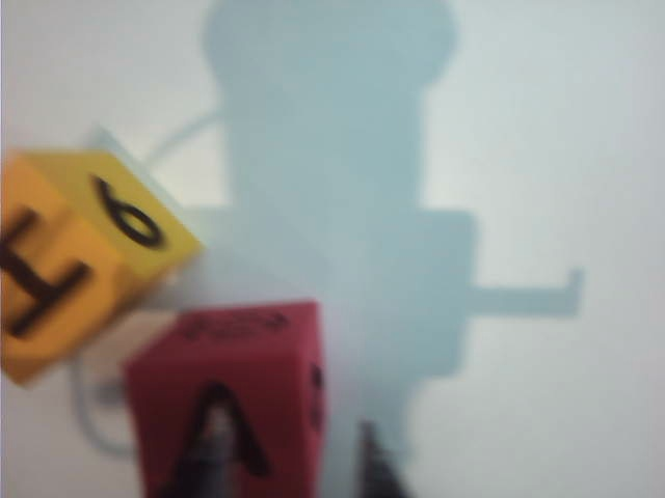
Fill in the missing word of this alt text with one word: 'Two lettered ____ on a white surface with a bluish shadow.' Blocks
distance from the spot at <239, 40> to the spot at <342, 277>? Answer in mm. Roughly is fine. roughly 92 millimeters
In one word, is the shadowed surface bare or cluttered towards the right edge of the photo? Bare
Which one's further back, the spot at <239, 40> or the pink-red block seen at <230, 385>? the spot at <239, 40>
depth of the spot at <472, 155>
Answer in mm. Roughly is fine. roughly 170 millimeters
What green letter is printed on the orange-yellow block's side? The letter is black, an H or I
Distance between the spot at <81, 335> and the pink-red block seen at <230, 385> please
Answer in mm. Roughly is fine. roughly 48 millimeters
